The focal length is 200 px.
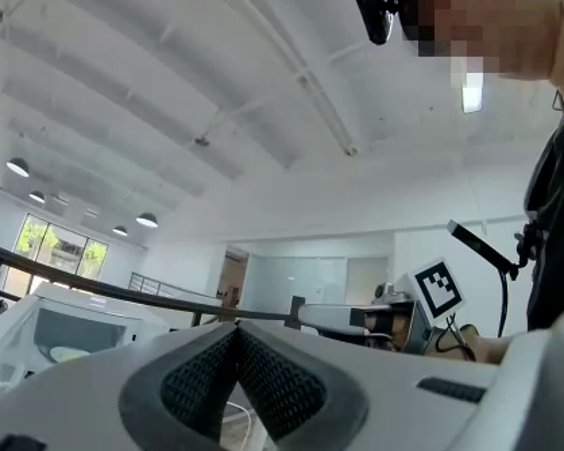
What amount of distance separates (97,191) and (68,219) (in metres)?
1.247

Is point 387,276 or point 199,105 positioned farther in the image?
point 387,276

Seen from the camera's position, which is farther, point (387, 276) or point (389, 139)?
point (387, 276)

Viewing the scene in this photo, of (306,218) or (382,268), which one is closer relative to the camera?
(306,218)

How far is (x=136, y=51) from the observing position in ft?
5.883

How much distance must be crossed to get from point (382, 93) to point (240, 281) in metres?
5.005

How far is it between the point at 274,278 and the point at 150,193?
419.2cm

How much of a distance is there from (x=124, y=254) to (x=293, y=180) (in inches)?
217.70

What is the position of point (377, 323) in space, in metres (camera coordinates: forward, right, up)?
(0.196, 0.099, -0.098)

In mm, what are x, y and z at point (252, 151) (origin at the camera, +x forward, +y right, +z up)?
(3668, -516, 1388)

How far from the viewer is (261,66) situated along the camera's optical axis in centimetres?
214.8

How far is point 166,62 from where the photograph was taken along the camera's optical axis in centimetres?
185.6

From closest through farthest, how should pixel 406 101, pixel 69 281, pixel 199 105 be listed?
pixel 69 281 → pixel 406 101 → pixel 199 105

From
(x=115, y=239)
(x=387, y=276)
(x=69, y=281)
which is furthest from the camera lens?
(x=115, y=239)

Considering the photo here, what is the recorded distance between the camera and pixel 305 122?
291.4 cm

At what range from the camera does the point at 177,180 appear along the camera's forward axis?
4.464 metres

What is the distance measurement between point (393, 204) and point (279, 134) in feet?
6.635

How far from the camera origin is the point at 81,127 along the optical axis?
2.706 m

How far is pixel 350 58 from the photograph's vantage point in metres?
1.857

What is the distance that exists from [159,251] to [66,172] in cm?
364.8

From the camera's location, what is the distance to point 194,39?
69.55 inches

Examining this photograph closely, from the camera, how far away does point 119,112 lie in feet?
8.919

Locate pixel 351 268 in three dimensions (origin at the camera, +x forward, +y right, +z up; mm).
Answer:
(4561, 1565, -944)
